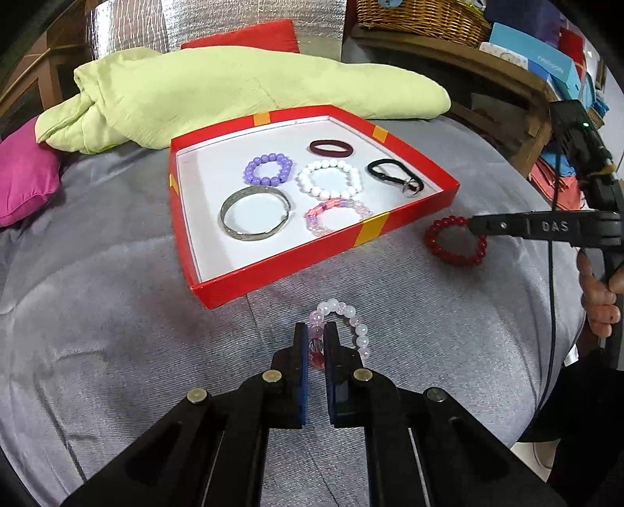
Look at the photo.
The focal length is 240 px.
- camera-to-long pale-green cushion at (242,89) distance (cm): 28.9
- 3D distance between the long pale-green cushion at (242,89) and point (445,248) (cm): 36.2
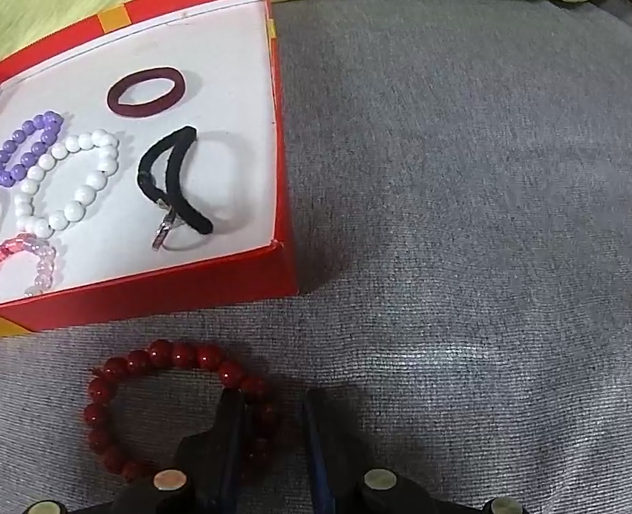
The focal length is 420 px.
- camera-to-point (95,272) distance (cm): 15.4
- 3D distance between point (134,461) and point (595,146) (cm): 25.1
